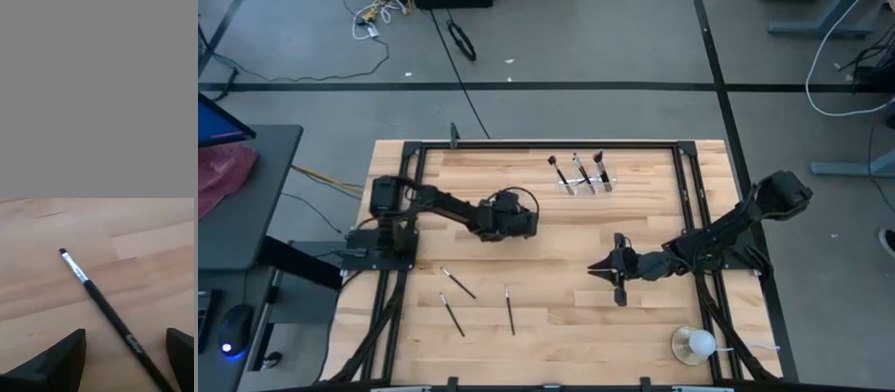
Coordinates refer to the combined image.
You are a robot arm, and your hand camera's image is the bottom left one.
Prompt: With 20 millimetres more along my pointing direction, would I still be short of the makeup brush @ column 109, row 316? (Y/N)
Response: N

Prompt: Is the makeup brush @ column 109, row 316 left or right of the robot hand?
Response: left

